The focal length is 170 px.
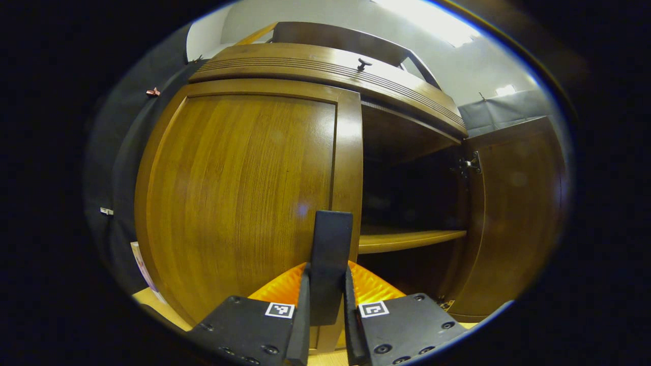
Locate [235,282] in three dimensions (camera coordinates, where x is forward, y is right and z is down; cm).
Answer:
(12.5, -9.3, 11.8)

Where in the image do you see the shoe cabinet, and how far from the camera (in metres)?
[326,66], 0.189 metres

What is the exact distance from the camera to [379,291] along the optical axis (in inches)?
3.19

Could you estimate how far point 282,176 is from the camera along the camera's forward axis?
0.512 ft

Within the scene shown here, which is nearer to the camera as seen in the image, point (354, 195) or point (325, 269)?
point (325, 269)

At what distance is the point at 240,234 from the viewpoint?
137mm

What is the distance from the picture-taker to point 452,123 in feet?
0.799

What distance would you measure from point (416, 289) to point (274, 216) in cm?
48.3

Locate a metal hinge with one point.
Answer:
(470, 165)

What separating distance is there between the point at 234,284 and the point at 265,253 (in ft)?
0.201

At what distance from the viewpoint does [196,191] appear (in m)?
0.130

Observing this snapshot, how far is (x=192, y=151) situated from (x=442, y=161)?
501mm

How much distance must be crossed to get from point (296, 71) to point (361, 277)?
0.277 metres

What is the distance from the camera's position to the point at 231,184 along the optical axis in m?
0.142

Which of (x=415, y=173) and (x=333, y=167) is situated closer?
(x=333, y=167)

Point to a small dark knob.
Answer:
(363,63)

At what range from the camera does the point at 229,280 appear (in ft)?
0.405

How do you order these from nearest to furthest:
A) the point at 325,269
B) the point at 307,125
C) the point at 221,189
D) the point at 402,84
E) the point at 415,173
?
the point at 325,269
the point at 221,189
the point at 307,125
the point at 402,84
the point at 415,173

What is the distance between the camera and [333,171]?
0.552ft

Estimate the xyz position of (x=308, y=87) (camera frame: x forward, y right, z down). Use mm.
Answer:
(176, -18, -145)
